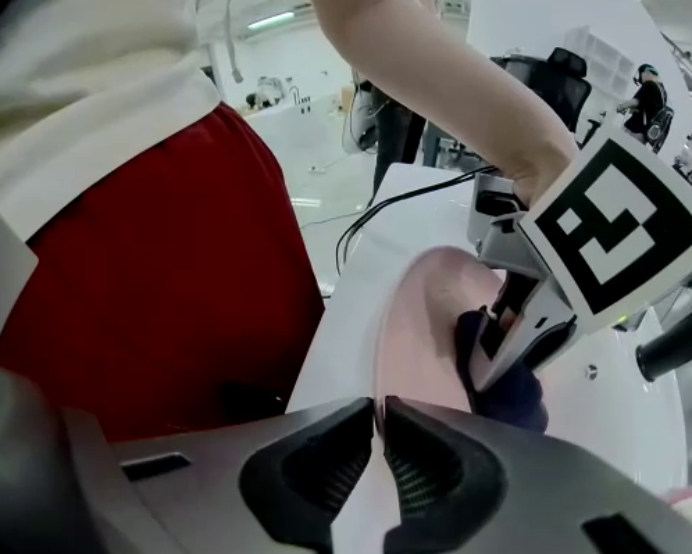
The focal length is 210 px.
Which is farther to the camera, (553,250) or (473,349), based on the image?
(473,349)

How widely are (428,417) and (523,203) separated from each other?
13.8cm

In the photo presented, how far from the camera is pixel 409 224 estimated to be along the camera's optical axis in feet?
0.862

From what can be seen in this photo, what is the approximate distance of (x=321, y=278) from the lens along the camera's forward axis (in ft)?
4.725

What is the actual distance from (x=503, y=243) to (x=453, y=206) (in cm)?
20.9

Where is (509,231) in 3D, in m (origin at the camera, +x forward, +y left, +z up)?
(0.096, -0.090, 0.028)

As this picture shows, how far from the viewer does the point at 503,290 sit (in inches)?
4.46

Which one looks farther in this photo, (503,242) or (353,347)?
(353,347)

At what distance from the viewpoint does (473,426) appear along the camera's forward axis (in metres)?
0.059

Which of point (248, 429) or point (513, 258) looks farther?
point (513, 258)

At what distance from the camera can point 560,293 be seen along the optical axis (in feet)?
0.239

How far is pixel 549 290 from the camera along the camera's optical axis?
0.073 m

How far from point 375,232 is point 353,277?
73mm

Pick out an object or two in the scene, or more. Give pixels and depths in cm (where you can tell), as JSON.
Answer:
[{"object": "cloth", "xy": [514, 393], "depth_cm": 11.7}, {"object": "plate", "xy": [420, 304]}]

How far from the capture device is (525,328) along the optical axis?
0.091 m

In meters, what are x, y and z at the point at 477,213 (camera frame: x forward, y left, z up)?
(0.148, -0.104, 0.054)

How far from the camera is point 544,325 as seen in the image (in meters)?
0.091

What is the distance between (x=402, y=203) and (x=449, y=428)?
28.4 centimetres
